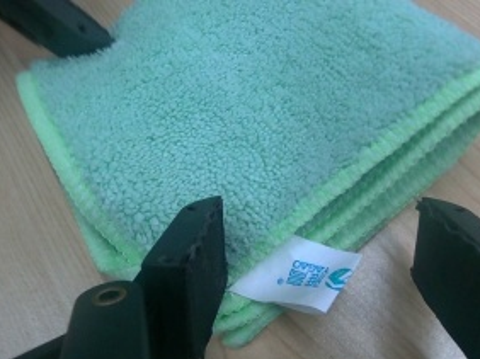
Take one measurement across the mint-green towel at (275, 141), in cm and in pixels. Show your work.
Actual size ≈ 13.9 cm
Endpoints: (41, 141), (470, 141)
Size in the image = 470 - 41 = 429 px
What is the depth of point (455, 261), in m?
0.077
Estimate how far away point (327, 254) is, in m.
0.090
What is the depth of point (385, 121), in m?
0.103
